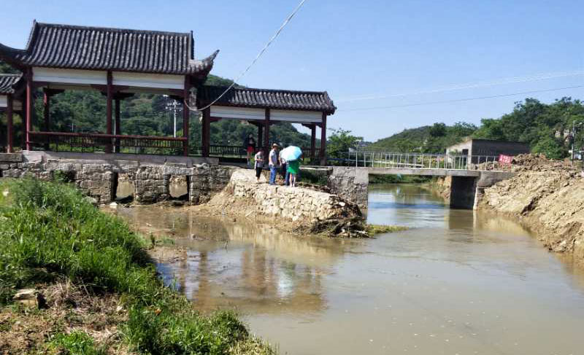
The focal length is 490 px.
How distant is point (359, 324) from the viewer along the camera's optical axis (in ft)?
20.8

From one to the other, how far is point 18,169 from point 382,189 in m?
24.4

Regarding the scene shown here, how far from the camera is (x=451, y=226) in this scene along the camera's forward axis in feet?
55.7

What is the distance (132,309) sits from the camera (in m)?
5.02

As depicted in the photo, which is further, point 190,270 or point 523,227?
point 523,227

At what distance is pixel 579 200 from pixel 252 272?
10752mm

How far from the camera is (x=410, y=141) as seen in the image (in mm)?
59844

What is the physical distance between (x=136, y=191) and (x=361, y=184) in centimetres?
910

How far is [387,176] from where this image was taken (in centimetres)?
4228

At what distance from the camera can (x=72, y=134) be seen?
56.6 ft

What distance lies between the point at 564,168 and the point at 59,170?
2201 cm

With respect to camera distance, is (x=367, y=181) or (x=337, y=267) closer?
(x=337, y=267)

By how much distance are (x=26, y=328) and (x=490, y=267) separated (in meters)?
8.62

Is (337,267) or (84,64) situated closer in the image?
(337,267)

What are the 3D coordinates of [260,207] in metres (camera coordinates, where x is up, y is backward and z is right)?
(-0.91, -14.89, -0.94)

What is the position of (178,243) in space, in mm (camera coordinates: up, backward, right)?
(-1473, -10891, -2517)

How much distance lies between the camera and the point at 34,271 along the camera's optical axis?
17.9 feet

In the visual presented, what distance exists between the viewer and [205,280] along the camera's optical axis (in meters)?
8.10

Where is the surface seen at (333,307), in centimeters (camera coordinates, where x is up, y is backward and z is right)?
(-185, -700, 60)

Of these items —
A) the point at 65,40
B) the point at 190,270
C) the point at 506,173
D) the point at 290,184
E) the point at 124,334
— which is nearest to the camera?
the point at 124,334

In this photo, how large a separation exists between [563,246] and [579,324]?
5990 mm

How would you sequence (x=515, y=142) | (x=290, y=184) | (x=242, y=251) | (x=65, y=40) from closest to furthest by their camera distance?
1. (x=242, y=251)
2. (x=290, y=184)
3. (x=65, y=40)
4. (x=515, y=142)

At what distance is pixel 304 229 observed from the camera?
1265 centimetres
